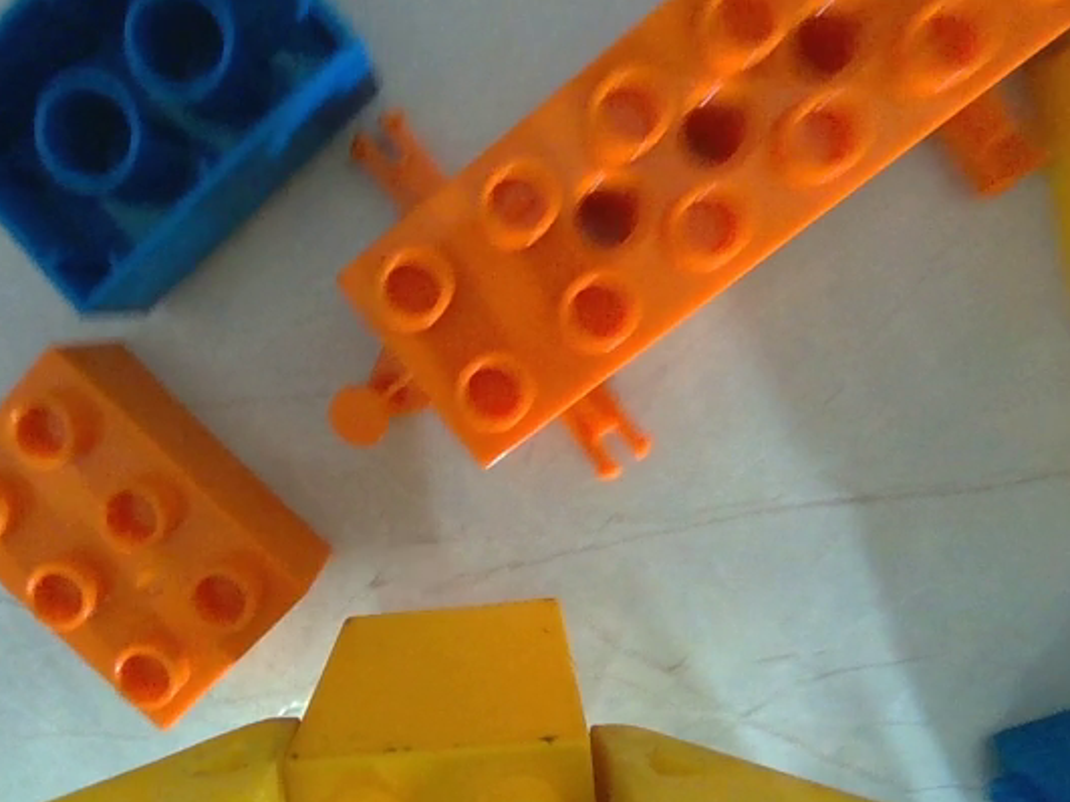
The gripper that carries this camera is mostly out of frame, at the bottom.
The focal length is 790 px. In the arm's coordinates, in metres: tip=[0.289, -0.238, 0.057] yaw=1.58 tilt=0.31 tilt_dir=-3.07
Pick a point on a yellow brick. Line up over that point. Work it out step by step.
Yellow brick: at (442, 798)
Spot straight below the gripper: (448, 767)
Error right in the picture ≈ -0.001 m
Error up in the picture ≈ 0.004 m
Picture right, in the arm's axes = (cos(yaw), sin(yaw)) = (cos(1.58), sin(1.58)) = (-0.009, 1.000)
Picture up, in the arm's axes = (-sin(yaw), cos(yaw)) = (-1.000, -0.009)
Move = error right × picture right + error up × picture up = -0.001 × (-0.009, 1.000) + 0.004 × (-1.000, -0.009) = (-0.004, -0.001) m
Goal = tip + move = (0.289, -0.238) + (-0.004, -0.001) = (0.285, -0.239) m
Length of the move = √((-0.004)² + (-0.001)²) = 0.004 m
Already lined up (within 0.02 m)? 0.004 < 0.02, so yes
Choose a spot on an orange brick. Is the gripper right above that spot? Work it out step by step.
Orange brick: at (93, 494)
Spot straight below the gripper: (448, 767)
Error right in the picture ≈ -0.049 m
Error up in the picture ≈ 0.029 m
Picture right, in the arm's axes = (cos(yaw), sin(yaw)) = (cos(1.58), sin(1.58)) = (-0.009, 1.000)
Picture up, in the arm's axes = (-sin(yaw), cos(yaw)) = (-1.000, -0.009)
Move = error right × picture right + error up × picture up = -0.049 × (-0.009, 1.000) + 0.029 × (-1.000, -0.009) = (-0.029, -0.049) m
Goal = tip + move = (0.289, -0.238) + (-0.029, -0.049) = (0.260, -0.287) m
Length of the move = √((-0.029)² + (-0.049)²) = 0.057 m
Lined up (within 0.02 m)? 0.057 ≥ 0.02, so no
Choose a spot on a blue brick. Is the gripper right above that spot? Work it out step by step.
Blue brick: at (119, 121)
Spot straight below the gripper: (448, 767)
Error right in the picture ≈ -0.042 m
Error up in the picture ≈ 0.077 m
Picture right, in the arm's axes = (cos(yaw), sin(yaw)) = (cos(1.58), sin(1.58)) = (-0.009, 1.000)
Picture up, in the arm's axes = (-sin(yaw), cos(yaw)) = (-1.000, -0.009)
Move = error right × picture right + error up × picture up = -0.042 × (-0.009, 1.000) + 0.077 × (-1.000, -0.009) = (-0.077, -0.043) m
Goal = tip + move = (0.289, -0.238) + (-0.077, -0.043) = (0.212, -0.281) m
Length of the move = √((-0.077)² + (-0.043)²) = 0.088 m
Lined up (within 0.02 m)? 0.088 ≥ 0.02, so no
